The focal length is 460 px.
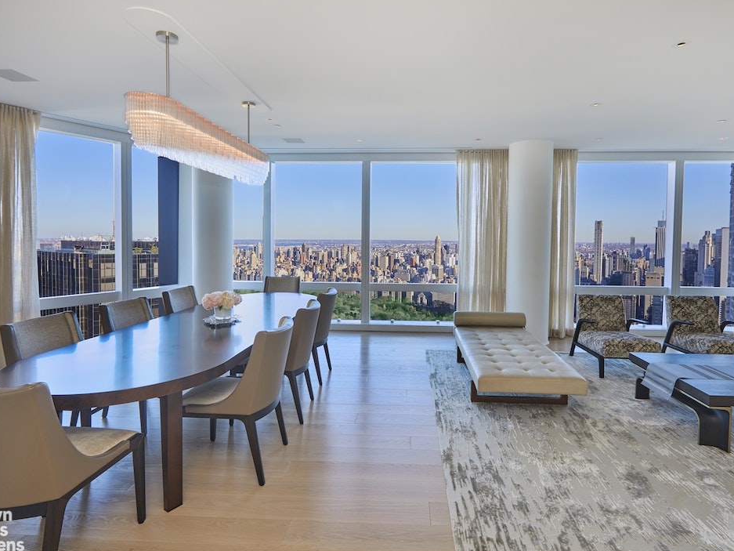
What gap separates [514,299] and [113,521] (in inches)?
202

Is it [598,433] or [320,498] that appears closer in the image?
[320,498]

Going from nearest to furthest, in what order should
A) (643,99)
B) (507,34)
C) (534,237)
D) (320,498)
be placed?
(320,498) < (507,34) < (643,99) < (534,237)

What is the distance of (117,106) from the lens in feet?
15.6

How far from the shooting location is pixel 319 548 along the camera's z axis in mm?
2033

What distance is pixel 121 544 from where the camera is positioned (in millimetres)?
2080

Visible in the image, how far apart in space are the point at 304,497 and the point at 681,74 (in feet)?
13.1

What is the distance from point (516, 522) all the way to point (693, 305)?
460 cm

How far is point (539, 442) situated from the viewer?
3.06 meters

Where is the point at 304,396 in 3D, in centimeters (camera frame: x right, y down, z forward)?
(-54, 106, 401)

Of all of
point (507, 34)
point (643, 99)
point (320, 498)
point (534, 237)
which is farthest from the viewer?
point (534, 237)

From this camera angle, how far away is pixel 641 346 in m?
4.54

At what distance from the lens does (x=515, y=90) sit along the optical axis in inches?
155

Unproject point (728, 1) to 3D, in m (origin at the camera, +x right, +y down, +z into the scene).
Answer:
(1.95, -1.48, 2.38)

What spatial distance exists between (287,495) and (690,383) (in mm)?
2833

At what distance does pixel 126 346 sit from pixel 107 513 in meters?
0.90

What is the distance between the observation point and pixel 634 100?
4107mm

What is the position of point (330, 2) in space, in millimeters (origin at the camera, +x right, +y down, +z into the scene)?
(-201, -1517, 2557)

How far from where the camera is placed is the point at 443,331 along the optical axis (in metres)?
6.88

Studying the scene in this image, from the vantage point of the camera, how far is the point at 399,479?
262 cm

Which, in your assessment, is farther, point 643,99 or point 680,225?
point 680,225

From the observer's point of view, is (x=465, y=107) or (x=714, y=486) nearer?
(x=714, y=486)

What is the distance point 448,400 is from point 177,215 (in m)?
5.07
